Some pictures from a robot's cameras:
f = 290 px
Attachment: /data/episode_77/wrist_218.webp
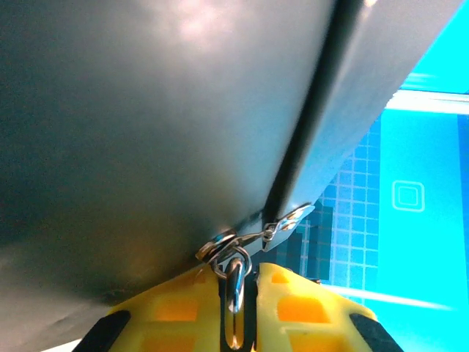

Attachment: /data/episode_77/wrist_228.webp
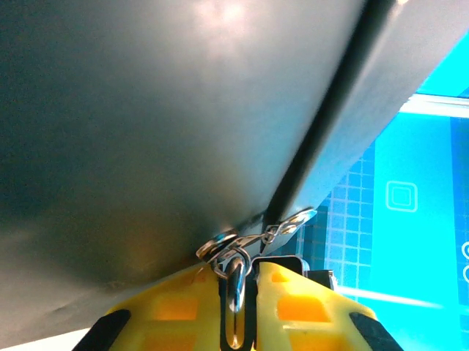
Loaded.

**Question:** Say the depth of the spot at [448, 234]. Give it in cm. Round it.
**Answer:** 66 cm

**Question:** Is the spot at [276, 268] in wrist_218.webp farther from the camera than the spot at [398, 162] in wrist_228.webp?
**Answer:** no

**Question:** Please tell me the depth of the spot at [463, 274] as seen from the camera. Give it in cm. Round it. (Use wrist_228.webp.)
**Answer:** 63 cm

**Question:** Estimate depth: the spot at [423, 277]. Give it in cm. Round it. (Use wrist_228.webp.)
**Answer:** 64 cm

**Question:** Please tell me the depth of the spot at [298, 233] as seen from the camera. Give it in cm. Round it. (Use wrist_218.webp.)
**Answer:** 70 cm

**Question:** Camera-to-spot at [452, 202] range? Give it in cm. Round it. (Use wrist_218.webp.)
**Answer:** 68 cm

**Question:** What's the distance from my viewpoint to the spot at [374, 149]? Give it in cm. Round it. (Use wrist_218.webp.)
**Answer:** 74 cm

